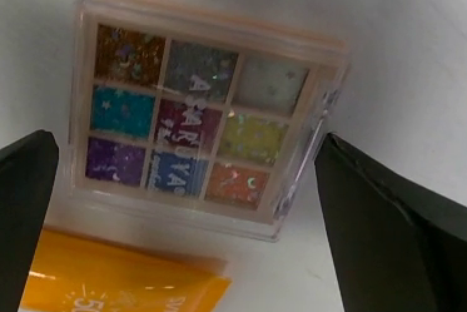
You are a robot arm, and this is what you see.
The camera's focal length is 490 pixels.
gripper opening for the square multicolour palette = 0.072 metres
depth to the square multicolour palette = 0.141 metres
